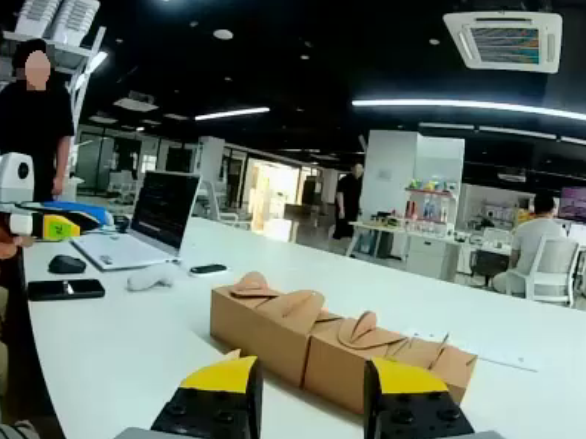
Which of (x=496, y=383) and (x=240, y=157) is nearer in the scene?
(x=496, y=383)

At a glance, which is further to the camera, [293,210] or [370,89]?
[293,210]

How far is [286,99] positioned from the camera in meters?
4.846

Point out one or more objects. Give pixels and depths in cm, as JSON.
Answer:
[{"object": "laptop", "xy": [150, 220], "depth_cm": 96.9}, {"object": "boxes", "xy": [335, 346], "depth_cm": 34.0}, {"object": "phone", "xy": [65, 290], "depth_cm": 47.9}]

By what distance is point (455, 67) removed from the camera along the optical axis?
2804mm

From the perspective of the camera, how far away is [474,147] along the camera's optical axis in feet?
15.906

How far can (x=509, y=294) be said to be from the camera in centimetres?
200.2

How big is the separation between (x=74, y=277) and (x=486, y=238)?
3693 mm

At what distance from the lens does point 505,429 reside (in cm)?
25.7

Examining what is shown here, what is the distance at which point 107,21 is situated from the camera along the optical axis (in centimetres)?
267.2

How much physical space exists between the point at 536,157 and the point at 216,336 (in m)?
6.132

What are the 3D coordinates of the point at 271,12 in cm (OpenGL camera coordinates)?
(-24.3, 205.2, -259.4)

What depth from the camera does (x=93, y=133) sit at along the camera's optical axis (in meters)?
4.916

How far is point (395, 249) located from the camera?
4.552 metres

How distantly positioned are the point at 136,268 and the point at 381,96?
4260 mm

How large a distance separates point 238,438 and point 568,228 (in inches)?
133.36

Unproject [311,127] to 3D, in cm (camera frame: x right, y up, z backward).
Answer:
(30.2, 154.4, -507.6)

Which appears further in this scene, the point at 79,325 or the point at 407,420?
the point at 79,325
